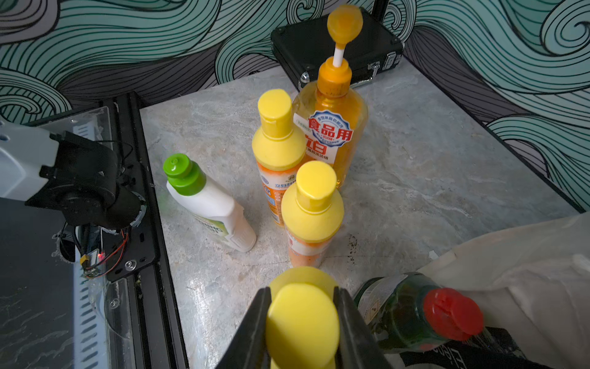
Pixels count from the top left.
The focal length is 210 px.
Which of the tall orange pump bottle located at 332,134 and the dark green red-capped bottle located at 399,309 is the camera farther from? Answer in a sentence.
My answer is the tall orange pump bottle.
how far away is the white green-capped bottle located at 207,204 from the camera in this shot
Give it in centimetres. Tell me briefly.
Looks like 22 centimetres.
Which of point 229,22 and point 428,217 is at the greater distance from the camera? Tell me briefly.
Probably point 229,22.
I'd like the distance from the camera to point 75,267. Give it in centimetres. Answer in a sentence.
That's 32 centimetres.
Would you say point 348,306 or point 138,244 is farther from the camera? Answer in a sentence.
Point 138,244 is further.
